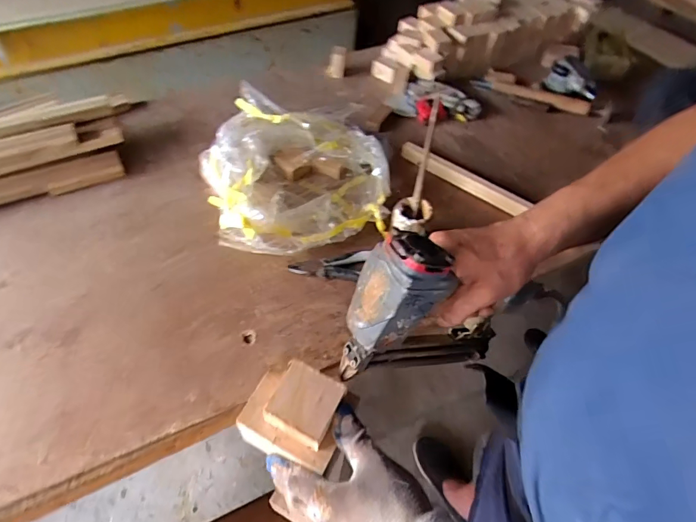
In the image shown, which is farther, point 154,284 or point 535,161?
point 535,161

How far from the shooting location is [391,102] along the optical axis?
1105mm

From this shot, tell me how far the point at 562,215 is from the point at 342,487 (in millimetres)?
311

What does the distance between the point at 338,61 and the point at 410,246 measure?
2.755 feet

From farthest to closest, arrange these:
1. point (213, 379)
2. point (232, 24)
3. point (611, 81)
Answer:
point (232, 24) → point (611, 81) → point (213, 379)

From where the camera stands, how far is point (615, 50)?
3.690 ft

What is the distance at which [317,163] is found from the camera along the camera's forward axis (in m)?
0.869

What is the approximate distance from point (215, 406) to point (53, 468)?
211 millimetres

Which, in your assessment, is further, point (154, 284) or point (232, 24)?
point (232, 24)

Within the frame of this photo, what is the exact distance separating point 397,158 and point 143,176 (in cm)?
52.4

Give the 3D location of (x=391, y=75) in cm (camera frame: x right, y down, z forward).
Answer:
(10.1, -44.4, 105.5)

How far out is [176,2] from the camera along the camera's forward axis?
4.798 feet

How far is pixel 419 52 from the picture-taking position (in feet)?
3.341

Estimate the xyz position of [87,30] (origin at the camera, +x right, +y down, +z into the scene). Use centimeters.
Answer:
(-94.3, -83.3, 151.3)

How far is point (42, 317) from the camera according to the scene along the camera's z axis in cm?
67.4

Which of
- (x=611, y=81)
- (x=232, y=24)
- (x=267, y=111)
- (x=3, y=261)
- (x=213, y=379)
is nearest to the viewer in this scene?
(x=213, y=379)

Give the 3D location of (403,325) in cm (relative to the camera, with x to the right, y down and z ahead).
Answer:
(4.8, 5.7, 38.9)

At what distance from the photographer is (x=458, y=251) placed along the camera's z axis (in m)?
0.410

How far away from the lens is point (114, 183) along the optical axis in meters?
0.823

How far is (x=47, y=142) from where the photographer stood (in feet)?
2.558

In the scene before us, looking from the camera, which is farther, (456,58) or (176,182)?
(456,58)

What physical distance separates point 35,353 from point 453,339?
61.2 centimetres

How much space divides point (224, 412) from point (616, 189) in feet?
1.733
